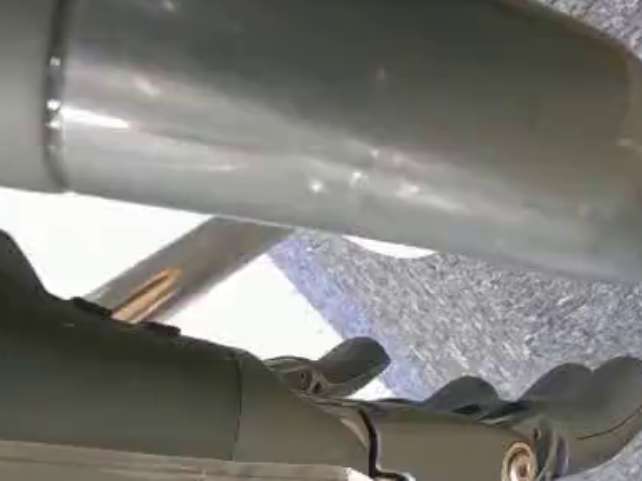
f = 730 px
(1) depth from camera for the surface at (450, 280)
Solution: 100.4cm
(2) Is the surface at (409, 357) nearer to the camera than the surface at (525, 322), or the other way round?
Solution: the surface at (525, 322)
(3) Estimate, in the real 3D scene, the distance from the surface at (279, 310) to the surface at (376, 310).
Solution: 18.6cm
(4) Which one is closer up, the surface at (279, 310) or the surface at (505, 364)?
Solution: the surface at (505, 364)
(5) How far is the surface at (233, 317) from me, looking through this camera?
Solution: 123.2cm
(6) What's the depth to the surface at (376, 310)?
Solution: 115.9cm
(7) Give the 3D distance separating the surface at (525, 322) and the surface at (233, 317).
Solution: 49.6cm
